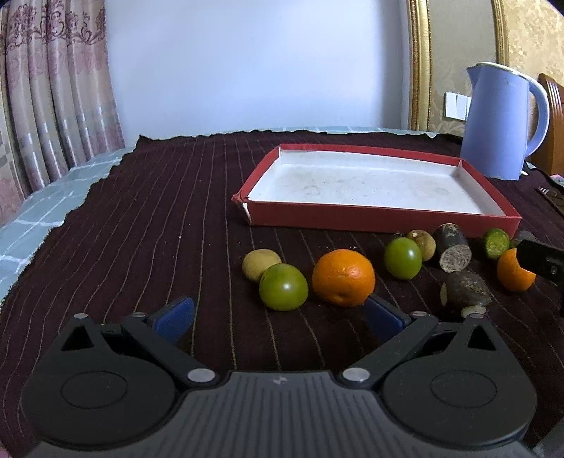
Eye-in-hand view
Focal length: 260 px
A curtain drawn sideways across the camera's view hides the cut green citrus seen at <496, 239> sooner than the green tomato seen at <282, 286>. Was it drawn from the right or left?
a) right b) left
=> a
A hand reaching in from which edge of the photo is more likely to knock the cut green citrus, left or right?
a) left b) right
=> b
In a list sorted by decreasing x-coordinate, would an object exactly at the image centre come before or after the dark striped cloth seen at <159, 231>?
a) after b) before
=> b
